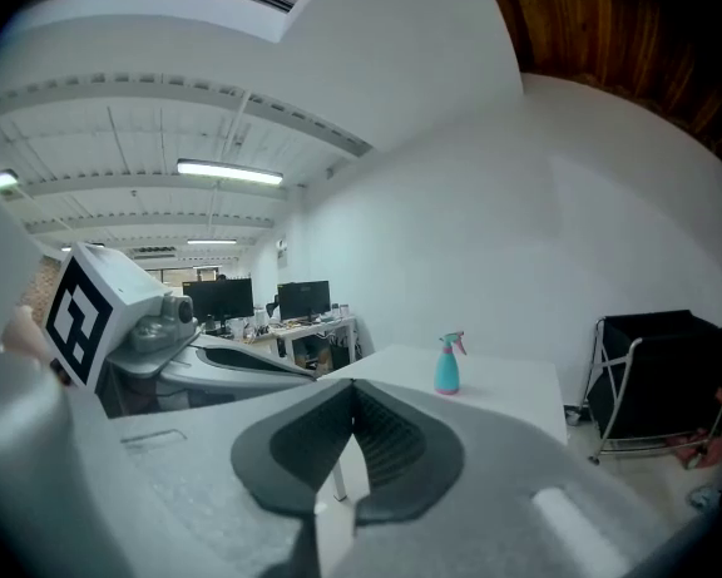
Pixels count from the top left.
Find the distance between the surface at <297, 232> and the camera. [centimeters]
279.3 cm
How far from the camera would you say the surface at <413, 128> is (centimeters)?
138.2 cm
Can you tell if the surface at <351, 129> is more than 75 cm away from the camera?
yes
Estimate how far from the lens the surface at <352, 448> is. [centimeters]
42.8 cm
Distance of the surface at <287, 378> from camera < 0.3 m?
yes
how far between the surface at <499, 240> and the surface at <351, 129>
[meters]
1.526 m
